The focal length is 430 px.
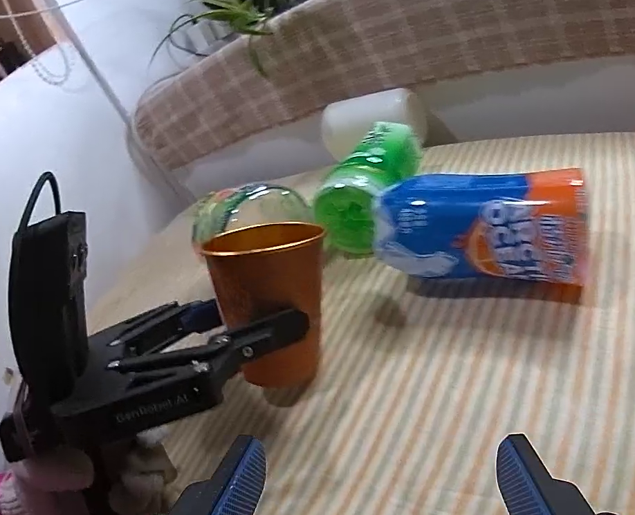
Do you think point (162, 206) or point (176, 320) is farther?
point (162, 206)

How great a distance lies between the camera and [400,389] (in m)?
0.211

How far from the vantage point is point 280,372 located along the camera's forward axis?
231 millimetres

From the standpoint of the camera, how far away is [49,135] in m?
0.552

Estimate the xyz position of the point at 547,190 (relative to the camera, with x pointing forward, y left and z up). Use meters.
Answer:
(0.184, -0.109, 0.036)

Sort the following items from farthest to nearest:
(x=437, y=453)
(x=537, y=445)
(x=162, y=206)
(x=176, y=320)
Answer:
(x=162, y=206)
(x=176, y=320)
(x=437, y=453)
(x=537, y=445)

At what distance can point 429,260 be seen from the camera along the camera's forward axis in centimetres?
23.0

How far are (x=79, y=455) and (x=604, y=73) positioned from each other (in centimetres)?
47.3

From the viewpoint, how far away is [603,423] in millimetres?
140

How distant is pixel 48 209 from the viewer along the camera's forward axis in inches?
21.90

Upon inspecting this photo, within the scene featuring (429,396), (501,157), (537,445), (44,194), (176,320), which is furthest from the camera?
(44,194)

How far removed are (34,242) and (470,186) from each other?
211 millimetres

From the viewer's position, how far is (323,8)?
1.298 ft

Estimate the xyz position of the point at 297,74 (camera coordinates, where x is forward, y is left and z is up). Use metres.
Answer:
(0.469, 0.029, 0.216)

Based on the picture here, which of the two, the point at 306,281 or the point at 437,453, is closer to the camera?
the point at 437,453

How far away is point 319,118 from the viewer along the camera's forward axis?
50.0 cm

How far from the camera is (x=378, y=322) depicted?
258mm

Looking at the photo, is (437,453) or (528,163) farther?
(528,163)

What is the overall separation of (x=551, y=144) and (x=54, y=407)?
39.7cm

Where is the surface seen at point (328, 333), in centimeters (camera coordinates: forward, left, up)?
(27.3, -0.7, -4.9)

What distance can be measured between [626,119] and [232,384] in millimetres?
411

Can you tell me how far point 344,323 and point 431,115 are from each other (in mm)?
269

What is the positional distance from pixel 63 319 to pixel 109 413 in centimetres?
4.5
